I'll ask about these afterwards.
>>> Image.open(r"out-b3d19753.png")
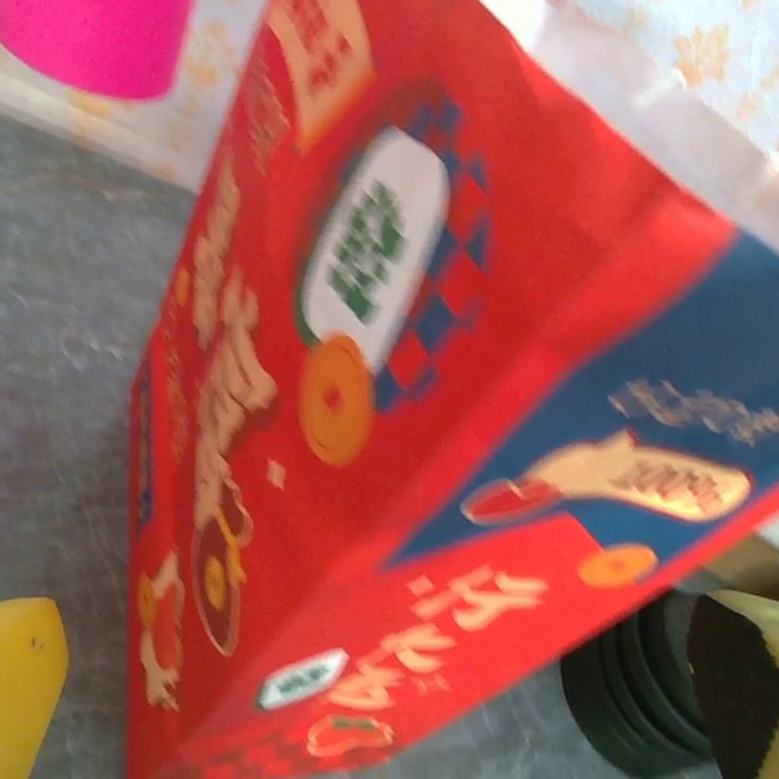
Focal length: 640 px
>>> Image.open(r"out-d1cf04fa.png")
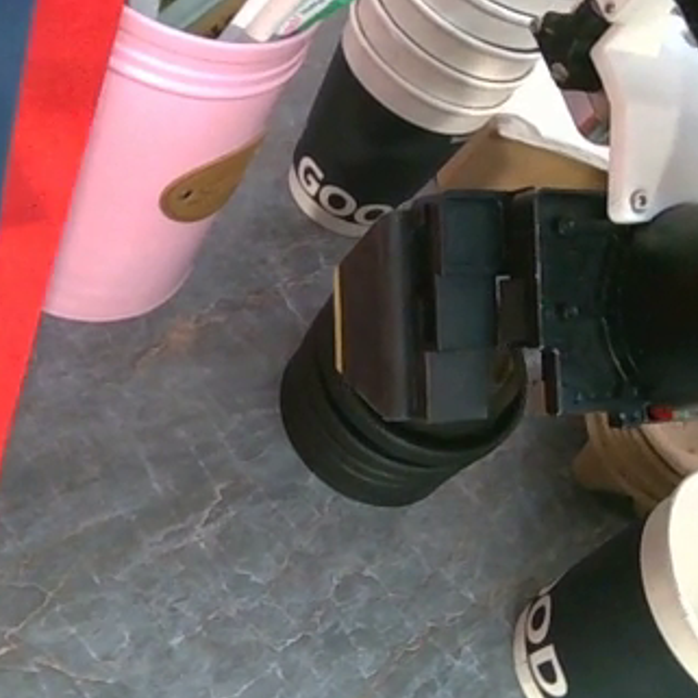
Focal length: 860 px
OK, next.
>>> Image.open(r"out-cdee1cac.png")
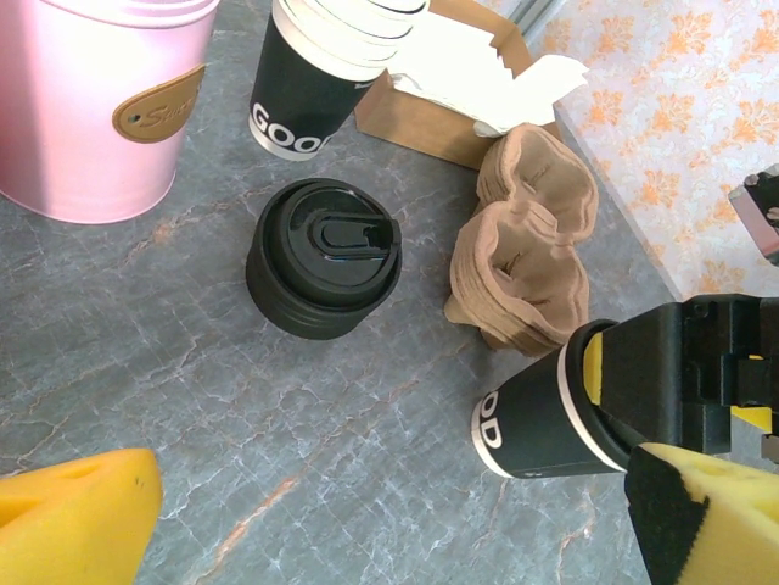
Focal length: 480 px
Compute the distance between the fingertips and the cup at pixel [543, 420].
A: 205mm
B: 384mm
A
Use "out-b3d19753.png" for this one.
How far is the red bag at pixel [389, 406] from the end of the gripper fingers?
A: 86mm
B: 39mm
B
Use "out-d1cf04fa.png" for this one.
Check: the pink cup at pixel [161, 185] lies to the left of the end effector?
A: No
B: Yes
B
